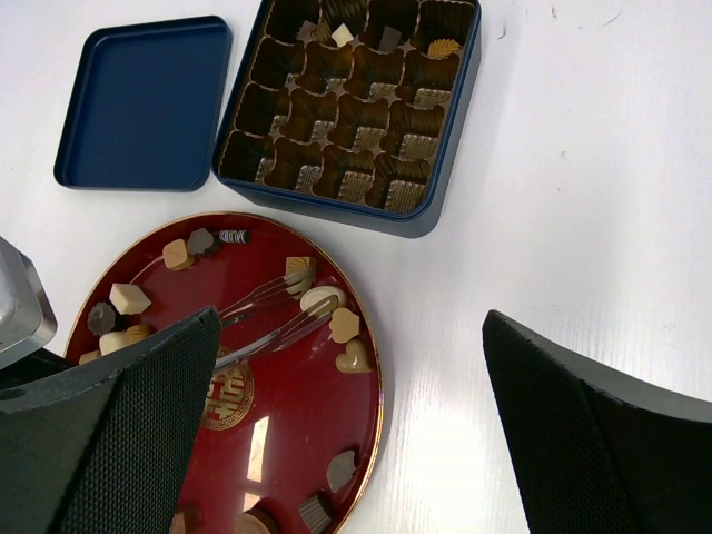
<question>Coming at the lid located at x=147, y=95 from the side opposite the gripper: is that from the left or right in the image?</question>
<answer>Left.</answer>
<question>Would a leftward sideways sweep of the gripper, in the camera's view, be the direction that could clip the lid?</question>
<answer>Yes.</answer>
